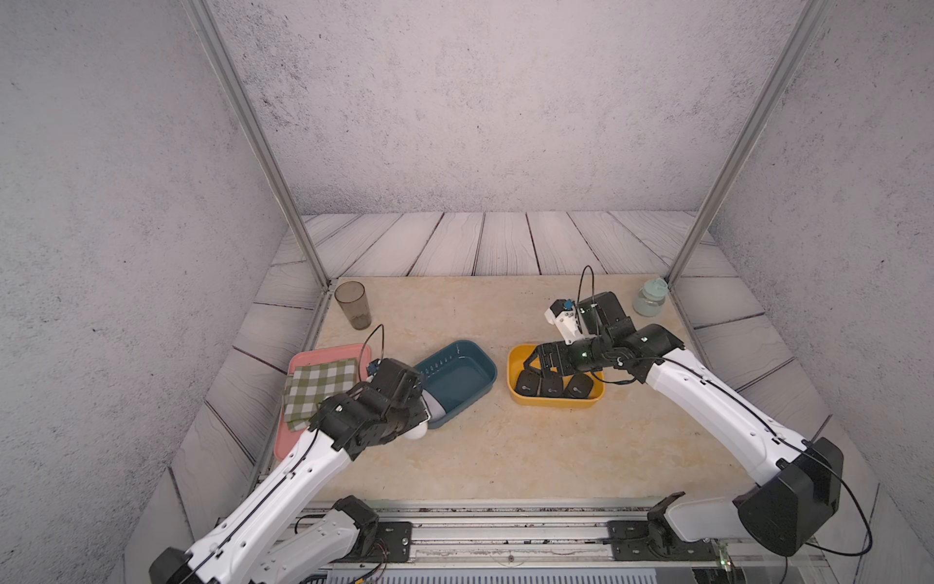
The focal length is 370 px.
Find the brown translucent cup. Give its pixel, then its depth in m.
(350, 296), 1.020 m
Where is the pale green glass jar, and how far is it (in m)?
(647, 302), 1.091 m
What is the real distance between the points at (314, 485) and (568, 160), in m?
0.906
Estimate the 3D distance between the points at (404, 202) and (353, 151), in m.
0.185
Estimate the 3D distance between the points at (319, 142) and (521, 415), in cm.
85.6
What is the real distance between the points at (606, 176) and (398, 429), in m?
0.832
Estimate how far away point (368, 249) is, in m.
1.194
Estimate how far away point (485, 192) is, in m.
1.040
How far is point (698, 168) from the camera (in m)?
0.980
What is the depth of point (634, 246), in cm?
118.0
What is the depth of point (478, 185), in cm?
102.4
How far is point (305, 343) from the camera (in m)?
1.134
